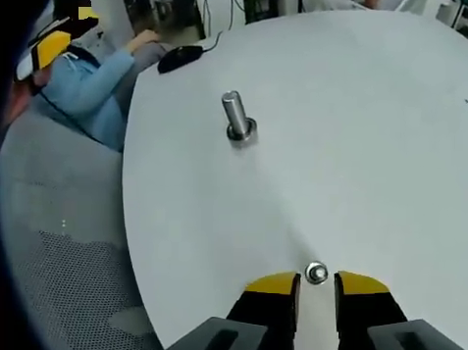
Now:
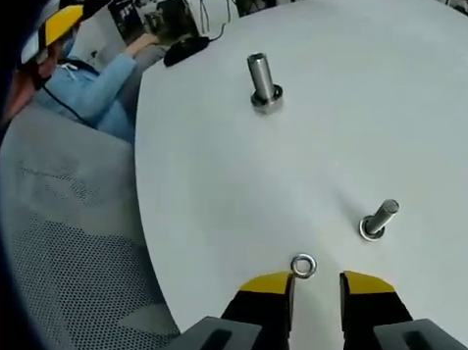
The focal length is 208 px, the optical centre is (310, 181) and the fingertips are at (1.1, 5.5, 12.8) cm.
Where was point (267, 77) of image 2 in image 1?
[241, 114]
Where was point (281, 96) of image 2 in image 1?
[255, 129]
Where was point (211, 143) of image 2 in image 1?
[188, 170]
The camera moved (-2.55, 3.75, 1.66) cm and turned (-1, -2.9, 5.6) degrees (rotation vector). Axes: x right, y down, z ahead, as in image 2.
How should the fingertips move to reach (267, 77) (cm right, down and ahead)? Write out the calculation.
In image 1: (241, 114)
Lens distortion: too large to triangulate
Depth by eye ≈ 18.5 cm
Right of the camera ≈ -4.2 cm
Down from the camera ≈ -10.4 cm
Offset = (right, down, depth) - fingertips = (-4.2, -10.4, 18.5) - (1.1, 5.5, 12.8) = (-5.3, -15.9, 5.7) cm
Between the fingers? no
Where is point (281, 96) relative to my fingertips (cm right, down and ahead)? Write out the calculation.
In image 1: (255, 129)
Lens distortion: too large to triangulate
Depth by eye ≈ 20.9 cm
Right of the camera ≈ -3.1 cm
Down from the camera ≈ -9.2 cm
Offset = (right, down, depth) - fingertips = (-3.1, -9.2, 20.9) - (1.1, 5.5, 12.8) = (-4.2, -14.7, 8.1) cm
Between the fingers? no
